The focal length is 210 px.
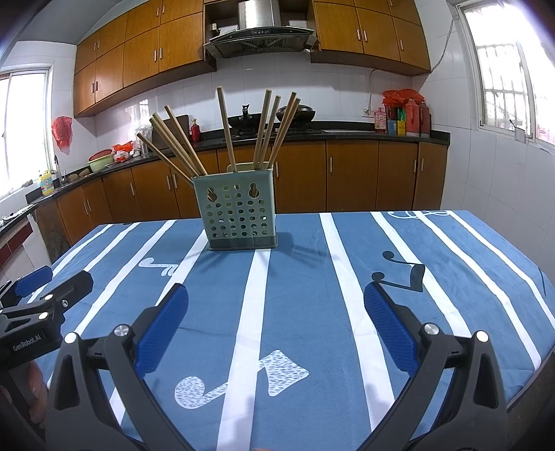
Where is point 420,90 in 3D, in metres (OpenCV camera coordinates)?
(1.457, -1.373, 1.446)

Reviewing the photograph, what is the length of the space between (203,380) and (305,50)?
7.338 ft

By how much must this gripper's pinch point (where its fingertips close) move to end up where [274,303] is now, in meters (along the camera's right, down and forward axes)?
(-0.004, 0.061, 0.131)

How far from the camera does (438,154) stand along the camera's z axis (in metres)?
1.35

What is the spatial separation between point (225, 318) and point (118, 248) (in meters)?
0.36

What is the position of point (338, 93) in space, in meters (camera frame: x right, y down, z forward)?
(0.582, -1.247, 1.654)

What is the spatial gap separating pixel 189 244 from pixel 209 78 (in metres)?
1.89

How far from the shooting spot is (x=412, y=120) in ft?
4.61

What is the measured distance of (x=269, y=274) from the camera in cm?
31.4

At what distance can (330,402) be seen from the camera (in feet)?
0.45

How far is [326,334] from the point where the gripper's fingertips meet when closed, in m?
0.13

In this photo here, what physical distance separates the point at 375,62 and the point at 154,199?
88.97 inches

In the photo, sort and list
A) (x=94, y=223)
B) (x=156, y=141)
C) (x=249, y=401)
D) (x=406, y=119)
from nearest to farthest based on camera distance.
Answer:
(x=249, y=401) < (x=94, y=223) < (x=406, y=119) < (x=156, y=141)

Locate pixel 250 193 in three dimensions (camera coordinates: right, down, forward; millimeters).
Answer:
(-41, -53, 335)

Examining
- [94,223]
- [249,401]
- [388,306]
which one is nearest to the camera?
[388,306]

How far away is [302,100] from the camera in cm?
169.4

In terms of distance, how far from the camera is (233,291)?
28.3cm

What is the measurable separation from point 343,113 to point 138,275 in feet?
6.67

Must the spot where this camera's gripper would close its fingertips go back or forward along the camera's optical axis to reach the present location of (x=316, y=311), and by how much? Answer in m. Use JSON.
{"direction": "forward", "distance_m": 0.113}

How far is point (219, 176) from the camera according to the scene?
31.4cm

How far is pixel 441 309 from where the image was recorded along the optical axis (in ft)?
0.67

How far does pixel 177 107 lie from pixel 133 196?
37.66 inches

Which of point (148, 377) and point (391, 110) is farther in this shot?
point (391, 110)

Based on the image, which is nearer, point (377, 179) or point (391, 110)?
point (377, 179)

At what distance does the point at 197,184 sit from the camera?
321 mm

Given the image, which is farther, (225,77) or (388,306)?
(225,77)

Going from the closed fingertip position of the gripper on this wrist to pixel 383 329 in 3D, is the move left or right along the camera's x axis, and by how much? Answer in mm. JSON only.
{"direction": "right", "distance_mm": 48}
